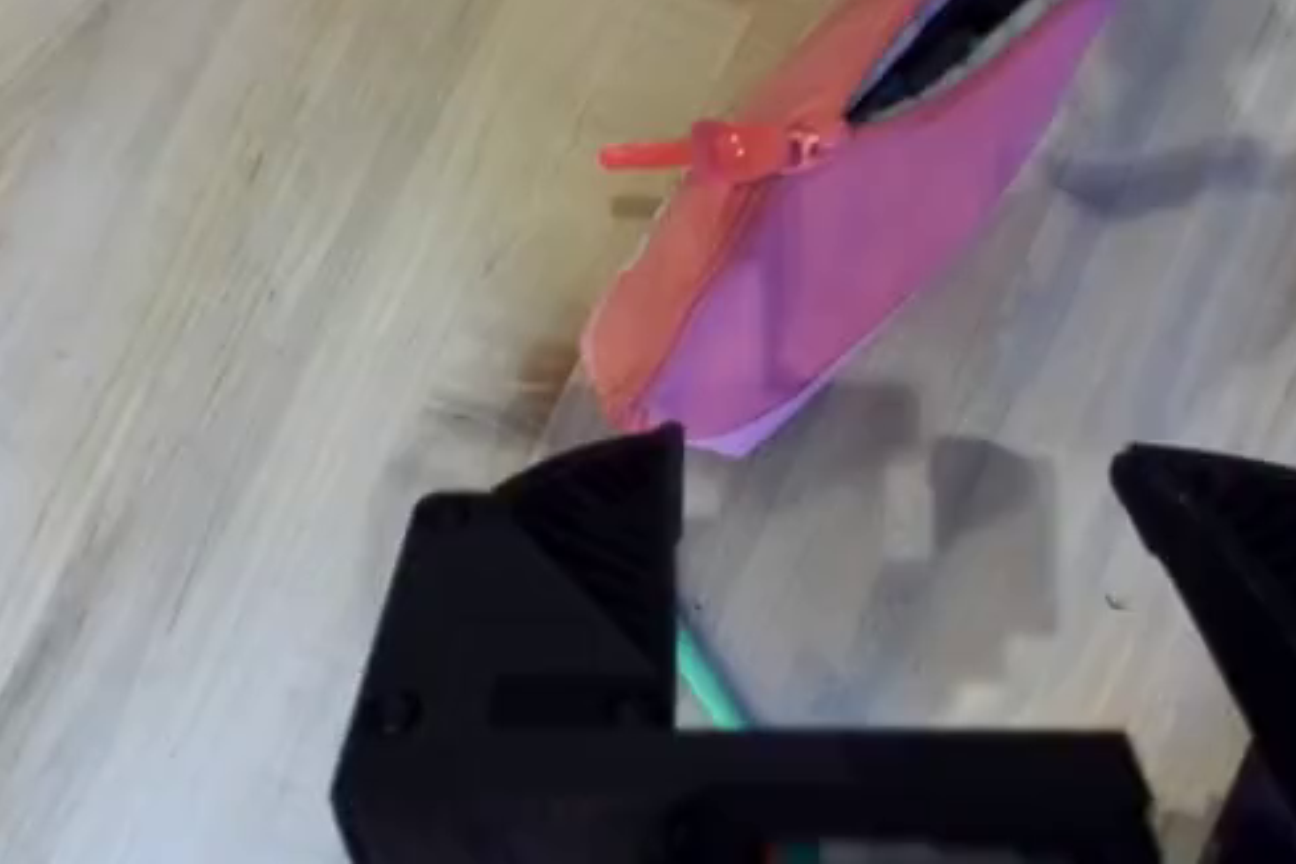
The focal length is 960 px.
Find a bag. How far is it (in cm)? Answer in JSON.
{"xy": [841, 186], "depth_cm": 28.4}
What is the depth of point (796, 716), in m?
0.355
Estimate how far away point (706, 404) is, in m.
0.321
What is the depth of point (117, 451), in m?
0.363
